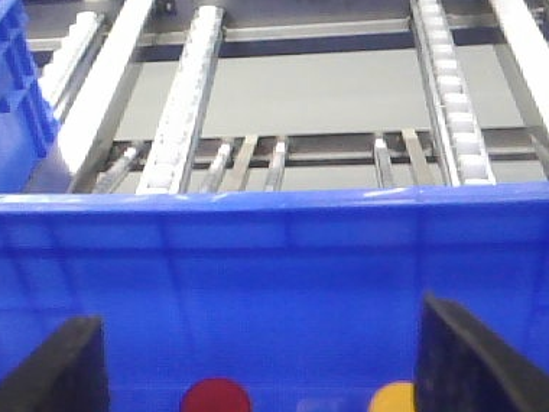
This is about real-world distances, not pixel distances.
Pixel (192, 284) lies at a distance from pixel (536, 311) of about 8 in.
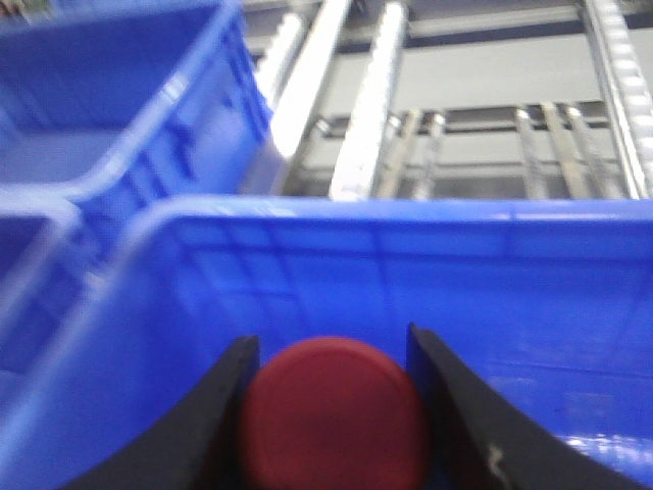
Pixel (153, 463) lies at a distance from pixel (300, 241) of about 9 in.
